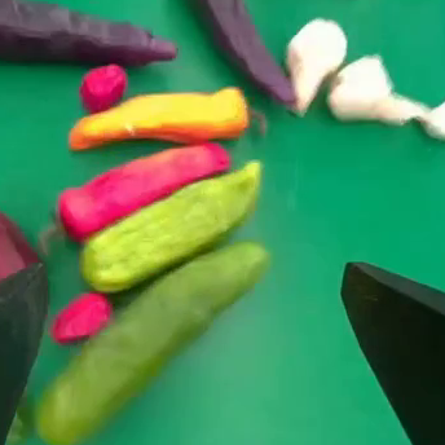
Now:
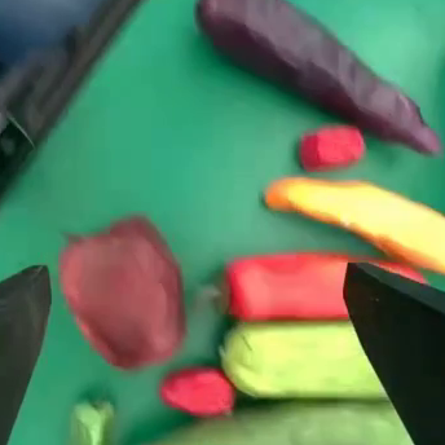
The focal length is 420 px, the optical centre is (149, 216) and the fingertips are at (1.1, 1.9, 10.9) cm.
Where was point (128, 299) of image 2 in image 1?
out of view
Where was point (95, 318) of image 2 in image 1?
out of view
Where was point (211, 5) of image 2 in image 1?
out of view
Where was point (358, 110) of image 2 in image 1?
[101, 48]
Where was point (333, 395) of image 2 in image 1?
[177, 257]
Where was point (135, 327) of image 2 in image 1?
out of view
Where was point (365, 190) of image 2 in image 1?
[136, 101]
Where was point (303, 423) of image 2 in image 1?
[165, 285]
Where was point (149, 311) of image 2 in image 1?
out of view
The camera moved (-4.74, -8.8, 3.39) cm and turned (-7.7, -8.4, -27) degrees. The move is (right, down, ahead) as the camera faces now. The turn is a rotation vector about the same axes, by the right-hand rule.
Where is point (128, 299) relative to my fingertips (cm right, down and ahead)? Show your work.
Same point in image 1: out of view, so can't triangulate
Depth by eye ≈ 20.0 cm
Right of the camera = (x - centre x) × depth / focal length = (128 - 149) × 20.0 / 420 = -1.0 cm
Down from the camera = (y - centre y) × depth / focal length = (299 - 216) × 20.0 / 420 = 4.0 cm
From the fingertips = (right, down, depth) - fingertips = (-1.0, 4.0, 20.0) - (1.1, 1.9, 10.9) = (-2.1, 2.1, 9.1) cm
Between the fingers? no
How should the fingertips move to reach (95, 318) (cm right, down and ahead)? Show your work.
Same point in image 1: out of view, so can't triangulate
Depth by eye ≈ 20.1 cm
Right of the camera = (x - centre x) × depth / focal length = (95 - 149) × 20.1 / 420 = -2.6 cm
Down from the camera = (y - centre y) × depth / focal length = (318 - 216) × 20.1 / 420 = 4.9 cm
From the fingertips = (right, down, depth) - fingertips = (-2.6, 4.9, 20.1) - (1.1, 1.9, 10.9) = (-3.7, 3.0, 9.2) cm
Between the fingers? no
